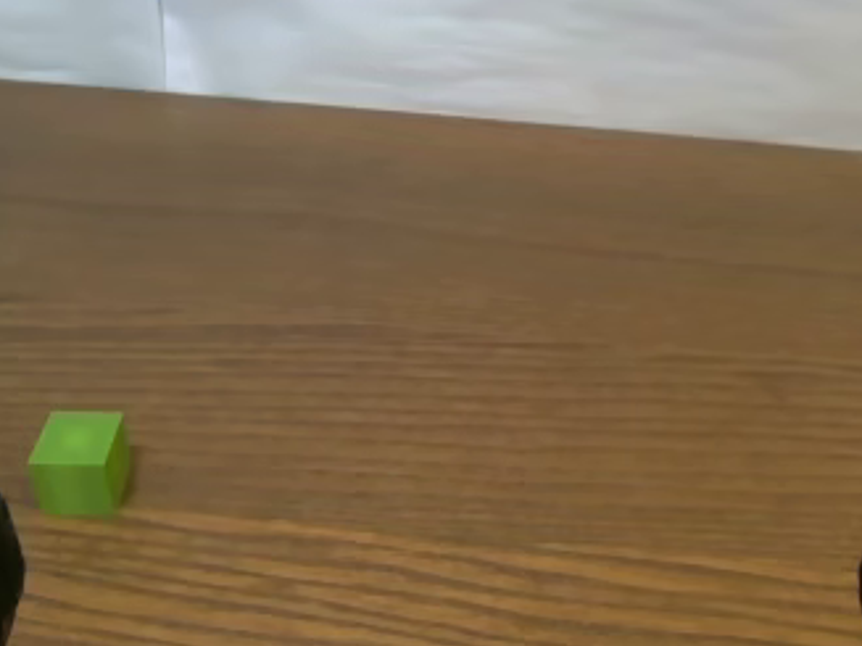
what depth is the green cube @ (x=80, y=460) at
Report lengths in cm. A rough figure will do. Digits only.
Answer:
30
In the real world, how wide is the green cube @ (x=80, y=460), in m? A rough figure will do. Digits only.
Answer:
0.03
